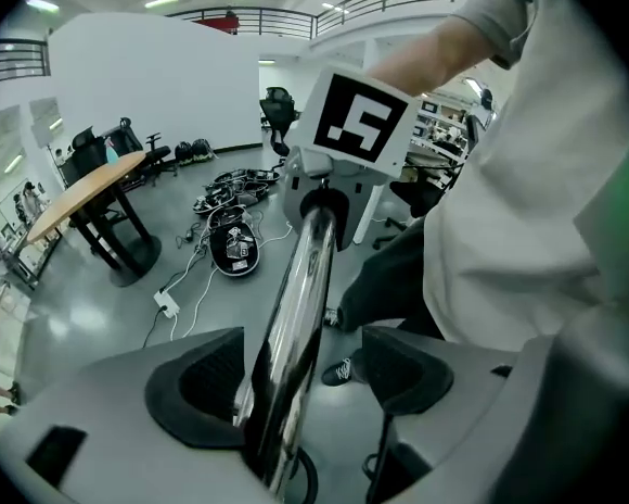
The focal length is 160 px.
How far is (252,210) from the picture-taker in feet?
5.078

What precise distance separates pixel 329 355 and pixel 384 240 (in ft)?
3.219

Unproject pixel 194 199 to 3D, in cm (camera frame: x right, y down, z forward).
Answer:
(-142.4, -62.9, 162.1)

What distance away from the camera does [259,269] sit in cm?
110.2

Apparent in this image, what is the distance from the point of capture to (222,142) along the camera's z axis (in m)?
2.681

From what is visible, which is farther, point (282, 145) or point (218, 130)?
point (218, 130)

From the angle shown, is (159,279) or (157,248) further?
(157,248)

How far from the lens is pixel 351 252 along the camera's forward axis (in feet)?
4.243

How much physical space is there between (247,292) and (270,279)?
0.172 m

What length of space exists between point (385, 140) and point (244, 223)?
1236 millimetres

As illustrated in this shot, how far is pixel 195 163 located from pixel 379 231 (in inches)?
131.16

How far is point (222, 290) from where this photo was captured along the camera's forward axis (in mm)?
962

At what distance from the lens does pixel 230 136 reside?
268.5cm

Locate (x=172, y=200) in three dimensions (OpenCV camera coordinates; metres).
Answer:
(-1.767, -0.646, 1.590)

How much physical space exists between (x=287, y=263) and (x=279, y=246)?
0.614 ft

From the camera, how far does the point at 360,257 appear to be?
49.81 inches

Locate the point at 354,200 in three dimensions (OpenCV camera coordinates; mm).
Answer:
(47, -61, 187)

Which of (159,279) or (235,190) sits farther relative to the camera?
(235,190)

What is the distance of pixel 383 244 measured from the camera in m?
1.378

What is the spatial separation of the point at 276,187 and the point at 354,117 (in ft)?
6.567

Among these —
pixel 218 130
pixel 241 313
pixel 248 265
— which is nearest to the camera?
pixel 241 313

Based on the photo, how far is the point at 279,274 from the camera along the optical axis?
1095mm

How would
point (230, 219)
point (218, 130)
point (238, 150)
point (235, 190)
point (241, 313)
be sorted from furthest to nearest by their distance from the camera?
point (238, 150)
point (218, 130)
point (235, 190)
point (230, 219)
point (241, 313)
